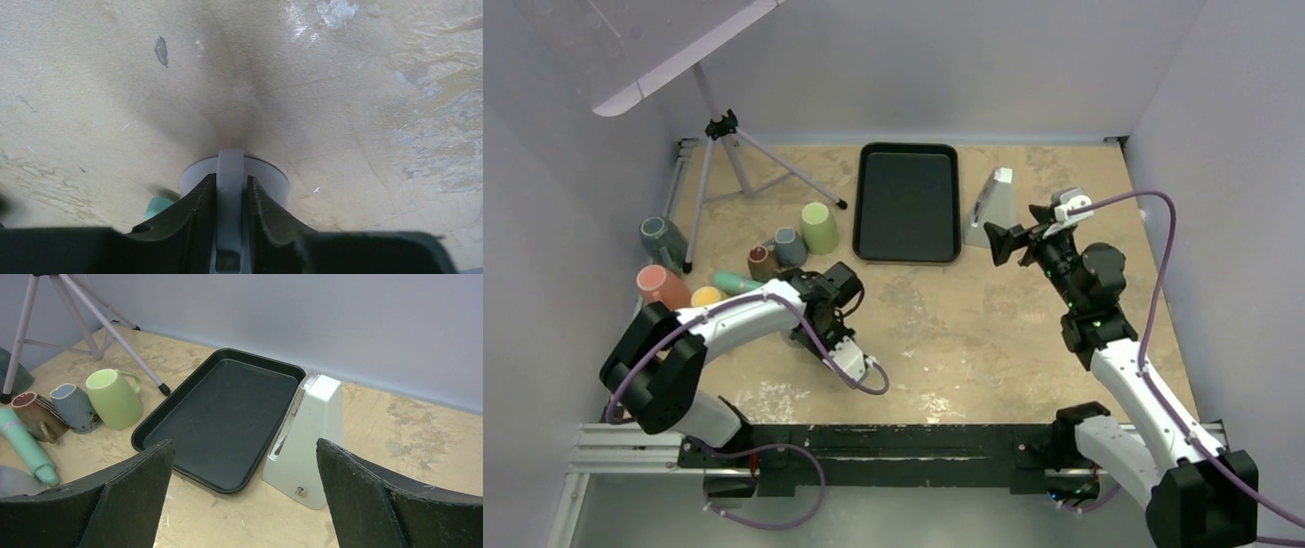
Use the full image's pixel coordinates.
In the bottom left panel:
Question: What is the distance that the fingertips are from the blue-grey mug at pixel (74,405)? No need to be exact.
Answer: 17 inches

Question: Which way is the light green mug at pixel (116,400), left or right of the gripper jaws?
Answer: Left

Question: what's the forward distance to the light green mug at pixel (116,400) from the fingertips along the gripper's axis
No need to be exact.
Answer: 10 inches

